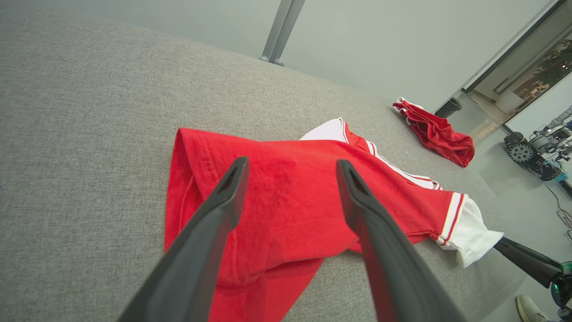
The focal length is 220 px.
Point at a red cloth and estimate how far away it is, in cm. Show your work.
Position in the image: (452, 143)
Edge pixels: (407, 117), (474, 154)
Size in pixels = sqrt((474 - 407)**2 + (154 - 117)**2) = 77 px
Real size ~ 16.3 cm
Distance from the camera = focal length * real size / size in pixels = 220 * 16.3 / 77 = 46.6 cm
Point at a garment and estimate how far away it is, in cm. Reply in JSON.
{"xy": [292, 231], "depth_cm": 15.2}
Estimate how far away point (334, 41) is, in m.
0.73
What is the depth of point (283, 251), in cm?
14.3
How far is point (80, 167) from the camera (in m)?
0.15
